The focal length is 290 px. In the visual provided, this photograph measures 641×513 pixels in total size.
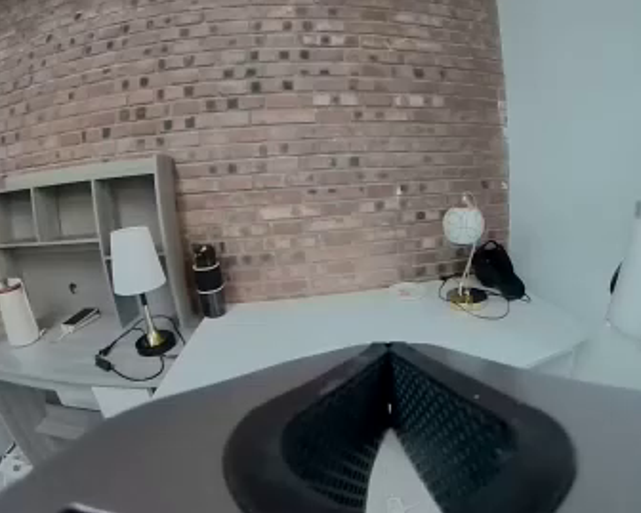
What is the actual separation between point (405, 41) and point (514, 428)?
125.5 cm

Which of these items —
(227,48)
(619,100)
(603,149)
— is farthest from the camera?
(227,48)

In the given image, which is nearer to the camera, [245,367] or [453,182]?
[245,367]

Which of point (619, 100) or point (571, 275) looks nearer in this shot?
point (619, 100)

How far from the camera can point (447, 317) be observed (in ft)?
2.91

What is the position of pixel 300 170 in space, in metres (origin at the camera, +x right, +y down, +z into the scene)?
(-0.080, -0.312, 1.036)

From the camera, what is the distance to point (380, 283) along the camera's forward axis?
1166 millimetres

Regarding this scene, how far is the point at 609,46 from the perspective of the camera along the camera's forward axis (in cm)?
41.8

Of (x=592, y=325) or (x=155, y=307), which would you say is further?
(x=155, y=307)

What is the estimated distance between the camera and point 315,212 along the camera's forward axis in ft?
3.54

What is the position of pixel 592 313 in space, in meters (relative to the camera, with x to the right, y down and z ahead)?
(0.870, 0.231, 0.690)

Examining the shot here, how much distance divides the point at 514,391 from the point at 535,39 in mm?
1300

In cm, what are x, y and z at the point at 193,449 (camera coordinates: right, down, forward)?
(-2.7, 4.0, 5.5)

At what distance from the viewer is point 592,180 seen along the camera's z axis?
2.030 ft

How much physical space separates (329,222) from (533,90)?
3.184 ft

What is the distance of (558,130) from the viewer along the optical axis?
28.30 inches

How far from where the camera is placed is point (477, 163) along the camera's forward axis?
3.415 ft

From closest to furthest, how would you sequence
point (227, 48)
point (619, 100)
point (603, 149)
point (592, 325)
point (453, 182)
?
point (619, 100), point (603, 149), point (592, 325), point (227, 48), point (453, 182)

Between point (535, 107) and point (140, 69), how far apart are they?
5.047 feet

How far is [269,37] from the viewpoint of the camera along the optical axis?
894mm

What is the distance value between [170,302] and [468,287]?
1145 millimetres

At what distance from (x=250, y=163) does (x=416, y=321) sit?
79.8 cm

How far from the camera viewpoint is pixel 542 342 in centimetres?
65.4
